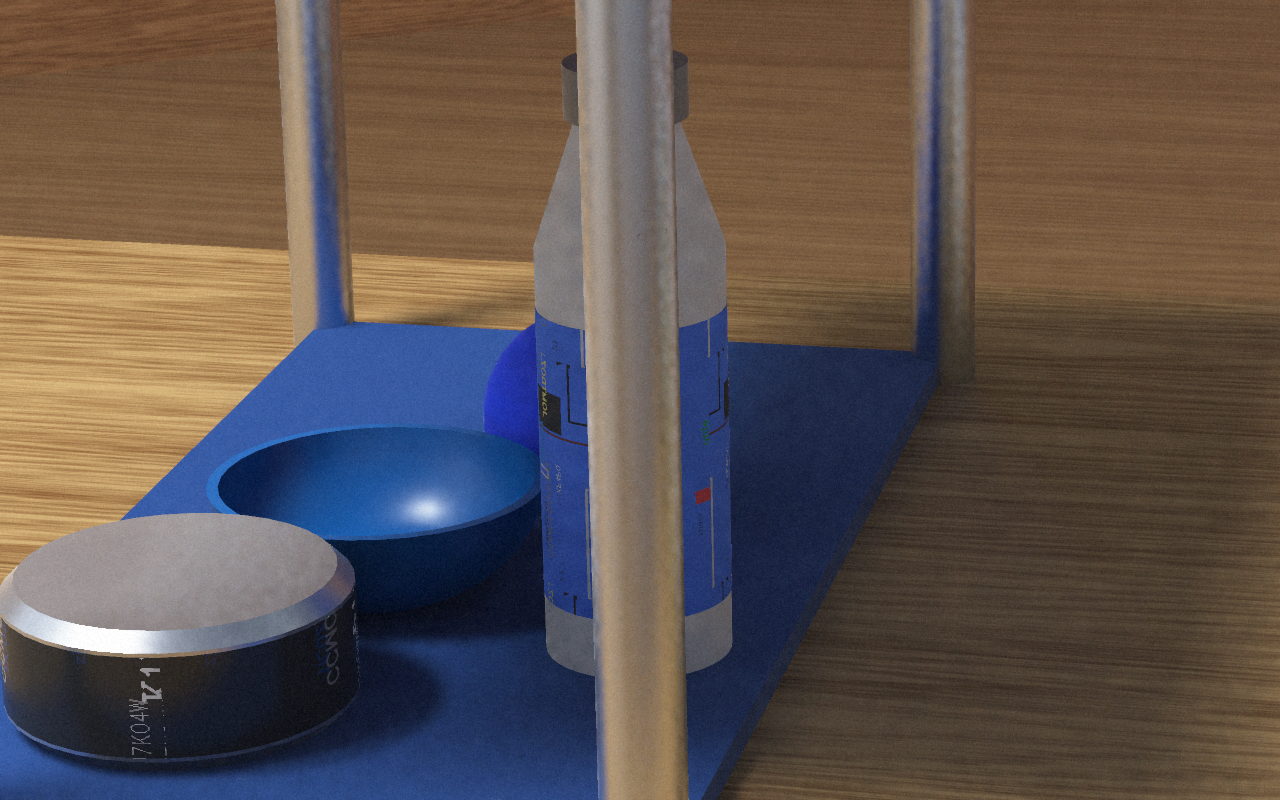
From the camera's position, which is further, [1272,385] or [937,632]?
[1272,385]

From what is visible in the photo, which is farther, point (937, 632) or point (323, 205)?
point (323, 205)

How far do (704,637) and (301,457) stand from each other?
140 mm

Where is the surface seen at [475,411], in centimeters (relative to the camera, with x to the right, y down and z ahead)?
(-4.8, 0.3, 117.8)

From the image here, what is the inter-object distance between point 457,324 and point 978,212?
99.35 inches

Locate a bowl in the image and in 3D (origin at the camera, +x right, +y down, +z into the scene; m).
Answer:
(391, 500), at (-0.066, 0.027, 1.076)

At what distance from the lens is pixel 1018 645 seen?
3.347 feet

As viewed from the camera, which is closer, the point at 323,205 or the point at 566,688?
the point at 566,688

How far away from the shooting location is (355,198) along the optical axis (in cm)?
386.5

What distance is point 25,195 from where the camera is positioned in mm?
3902

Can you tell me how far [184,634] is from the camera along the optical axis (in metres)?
0.930

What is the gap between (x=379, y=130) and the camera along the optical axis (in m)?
4.099

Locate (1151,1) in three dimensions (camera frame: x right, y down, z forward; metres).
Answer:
(0.572, -0.445, 4.548)

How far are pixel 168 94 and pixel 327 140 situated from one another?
3055 mm

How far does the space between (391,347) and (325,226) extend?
0.142ft

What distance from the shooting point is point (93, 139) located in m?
4.091

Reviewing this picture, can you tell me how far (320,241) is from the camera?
4.088 ft

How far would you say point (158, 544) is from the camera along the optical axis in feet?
3.223
